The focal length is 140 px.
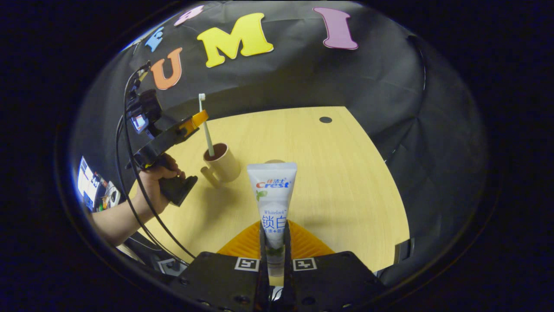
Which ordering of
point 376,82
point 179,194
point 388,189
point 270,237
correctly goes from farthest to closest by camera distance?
point 376,82
point 388,189
point 179,194
point 270,237

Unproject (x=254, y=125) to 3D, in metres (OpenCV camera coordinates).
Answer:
(-0.101, -0.176, 0.590)

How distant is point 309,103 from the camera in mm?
635

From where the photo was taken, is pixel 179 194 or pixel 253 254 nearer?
pixel 253 254

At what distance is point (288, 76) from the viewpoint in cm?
52.0

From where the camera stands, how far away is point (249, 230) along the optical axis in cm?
11.5

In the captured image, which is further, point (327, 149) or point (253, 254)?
point (327, 149)

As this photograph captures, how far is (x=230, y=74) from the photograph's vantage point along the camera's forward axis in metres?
0.518

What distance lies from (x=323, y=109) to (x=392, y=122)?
41.2 cm

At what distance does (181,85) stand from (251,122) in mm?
496

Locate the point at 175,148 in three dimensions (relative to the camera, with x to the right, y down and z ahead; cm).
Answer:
(-52.7, -6.8, 57.1)

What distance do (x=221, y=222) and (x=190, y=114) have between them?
0.733m

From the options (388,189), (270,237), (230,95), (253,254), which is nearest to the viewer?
(253,254)

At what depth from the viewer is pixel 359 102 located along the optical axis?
0.556 m

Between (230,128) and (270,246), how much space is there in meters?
0.598

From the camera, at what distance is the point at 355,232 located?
0.228 metres

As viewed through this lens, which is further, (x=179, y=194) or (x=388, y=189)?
(x=388, y=189)

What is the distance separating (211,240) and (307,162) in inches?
13.91

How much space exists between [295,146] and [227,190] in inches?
10.30

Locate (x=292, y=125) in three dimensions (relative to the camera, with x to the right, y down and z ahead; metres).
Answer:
(0.064, -0.160, 0.547)

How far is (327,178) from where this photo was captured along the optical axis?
34.3 centimetres

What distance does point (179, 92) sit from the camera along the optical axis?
0.540 m

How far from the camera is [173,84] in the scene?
19.38 inches
